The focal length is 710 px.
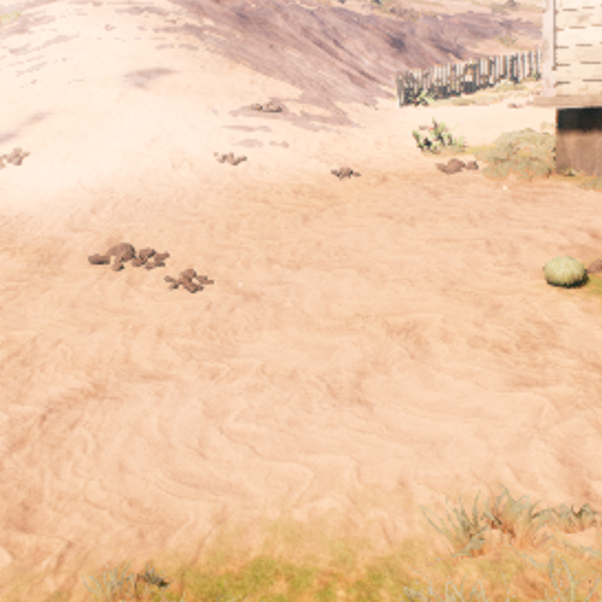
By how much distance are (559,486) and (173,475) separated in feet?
6.05

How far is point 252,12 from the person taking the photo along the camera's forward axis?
2242 cm

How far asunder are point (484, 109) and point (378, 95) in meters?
3.76

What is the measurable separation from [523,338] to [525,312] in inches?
17.5

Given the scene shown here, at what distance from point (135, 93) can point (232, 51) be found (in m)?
5.06

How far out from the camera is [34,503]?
3.44 m

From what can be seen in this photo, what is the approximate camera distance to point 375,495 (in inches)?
129

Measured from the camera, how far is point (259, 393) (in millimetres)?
4340

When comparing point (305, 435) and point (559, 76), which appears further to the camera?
point (559, 76)

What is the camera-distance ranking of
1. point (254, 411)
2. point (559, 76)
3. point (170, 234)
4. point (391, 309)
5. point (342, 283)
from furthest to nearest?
point (559, 76)
point (170, 234)
point (342, 283)
point (391, 309)
point (254, 411)

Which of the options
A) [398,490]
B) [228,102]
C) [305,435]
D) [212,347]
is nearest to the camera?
[398,490]

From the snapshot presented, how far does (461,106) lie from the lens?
757 inches

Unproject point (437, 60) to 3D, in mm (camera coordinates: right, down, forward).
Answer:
(5529, -9823, 28638)

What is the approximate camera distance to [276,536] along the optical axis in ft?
10.00

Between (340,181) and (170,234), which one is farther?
(340,181)

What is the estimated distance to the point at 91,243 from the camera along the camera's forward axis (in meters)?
7.91

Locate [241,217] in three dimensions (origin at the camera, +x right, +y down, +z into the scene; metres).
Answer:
(-0.75, -1.06, 8.76)

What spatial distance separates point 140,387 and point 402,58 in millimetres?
24968

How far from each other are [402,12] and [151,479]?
30.9 metres

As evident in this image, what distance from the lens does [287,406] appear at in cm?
416

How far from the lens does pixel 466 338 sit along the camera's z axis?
4.78 meters

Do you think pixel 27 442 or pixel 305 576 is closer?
pixel 305 576

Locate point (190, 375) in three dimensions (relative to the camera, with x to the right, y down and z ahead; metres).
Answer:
(-0.74, 0.49, 4.66)
